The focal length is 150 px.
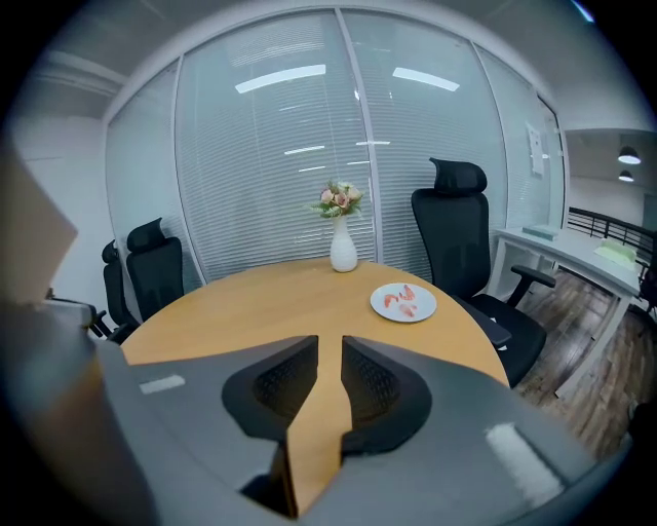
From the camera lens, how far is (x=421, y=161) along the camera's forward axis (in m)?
0.669

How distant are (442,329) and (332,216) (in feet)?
1.458

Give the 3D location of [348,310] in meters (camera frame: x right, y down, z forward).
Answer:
(0.042, 0.120, 0.361)

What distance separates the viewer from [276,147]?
647 millimetres

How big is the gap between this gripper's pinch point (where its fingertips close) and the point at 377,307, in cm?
26.5

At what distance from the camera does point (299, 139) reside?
2.089ft

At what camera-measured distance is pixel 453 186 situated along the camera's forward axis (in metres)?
0.543

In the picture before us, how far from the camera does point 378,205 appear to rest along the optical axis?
74.6 cm

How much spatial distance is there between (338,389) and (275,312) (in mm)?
261

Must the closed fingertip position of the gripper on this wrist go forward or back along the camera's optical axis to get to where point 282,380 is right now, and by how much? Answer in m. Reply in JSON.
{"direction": "back", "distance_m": 0.041}

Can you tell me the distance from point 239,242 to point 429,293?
911 mm

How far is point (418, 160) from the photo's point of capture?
0.667 m

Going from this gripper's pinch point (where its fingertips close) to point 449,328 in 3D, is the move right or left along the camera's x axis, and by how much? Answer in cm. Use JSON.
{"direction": "right", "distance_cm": 24.0}

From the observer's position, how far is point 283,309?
39.9cm

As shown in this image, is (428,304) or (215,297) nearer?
(428,304)

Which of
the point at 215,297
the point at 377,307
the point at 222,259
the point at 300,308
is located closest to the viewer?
the point at 377,307

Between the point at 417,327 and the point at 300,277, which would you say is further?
the point at 300,277

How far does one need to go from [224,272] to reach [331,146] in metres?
0.946

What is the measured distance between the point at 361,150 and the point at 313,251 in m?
0.571

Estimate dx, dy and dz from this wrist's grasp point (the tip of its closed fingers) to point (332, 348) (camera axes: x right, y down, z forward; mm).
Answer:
(9, 110, 157)

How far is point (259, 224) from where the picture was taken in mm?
773

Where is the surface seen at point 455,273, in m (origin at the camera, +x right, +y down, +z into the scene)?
(0.578, 0.060, 0.607)

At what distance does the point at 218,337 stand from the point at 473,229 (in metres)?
1.075

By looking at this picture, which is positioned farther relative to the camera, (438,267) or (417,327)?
(438,267)

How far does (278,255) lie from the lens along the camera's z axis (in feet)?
2.718

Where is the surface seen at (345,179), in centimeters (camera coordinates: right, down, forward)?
(7.1, -40.1, 70.8)

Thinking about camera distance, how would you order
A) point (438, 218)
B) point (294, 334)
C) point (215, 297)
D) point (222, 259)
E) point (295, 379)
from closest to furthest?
1. point (295, 379)
2. point (294, 334)
3. point (215, 297)
4. point (438, 218)
5. point (222, 259)
